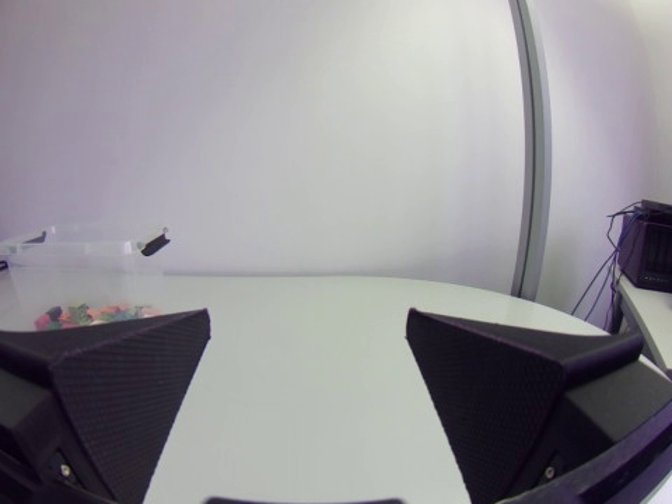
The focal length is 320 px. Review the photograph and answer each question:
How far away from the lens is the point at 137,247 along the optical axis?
1.162 ft

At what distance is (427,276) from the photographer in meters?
0.877

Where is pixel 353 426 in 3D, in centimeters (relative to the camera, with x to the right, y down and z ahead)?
(2.1, 18.6, 30.3)

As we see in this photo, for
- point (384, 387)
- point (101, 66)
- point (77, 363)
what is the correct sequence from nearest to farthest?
point (77, 363) < point (384, 387) < point (101, 66)

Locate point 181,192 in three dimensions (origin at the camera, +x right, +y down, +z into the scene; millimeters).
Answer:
(-389, -148, 728)

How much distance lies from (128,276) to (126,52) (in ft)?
2.284

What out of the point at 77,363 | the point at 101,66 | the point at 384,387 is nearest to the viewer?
the point at 77,363

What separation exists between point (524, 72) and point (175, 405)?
82.2cm

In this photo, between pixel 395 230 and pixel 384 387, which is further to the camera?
pixel 395 230

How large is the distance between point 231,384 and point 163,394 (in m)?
0.336

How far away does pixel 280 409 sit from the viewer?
326mm

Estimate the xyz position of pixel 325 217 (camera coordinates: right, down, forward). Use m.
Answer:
(-0.026, -0.086, 0.796)

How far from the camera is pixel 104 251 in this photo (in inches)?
12.64

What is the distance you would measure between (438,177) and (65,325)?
0.891 meters

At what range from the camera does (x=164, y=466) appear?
215 mm

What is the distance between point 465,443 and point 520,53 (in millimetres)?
806

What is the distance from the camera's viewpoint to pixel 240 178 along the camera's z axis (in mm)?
743

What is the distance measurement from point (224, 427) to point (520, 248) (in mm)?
705

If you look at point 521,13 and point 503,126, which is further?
point 503,126

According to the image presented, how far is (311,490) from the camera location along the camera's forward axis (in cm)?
21.8

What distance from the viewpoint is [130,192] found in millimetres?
705

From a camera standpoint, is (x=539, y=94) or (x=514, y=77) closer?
(x=539, y=94)

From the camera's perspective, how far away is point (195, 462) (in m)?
0.230
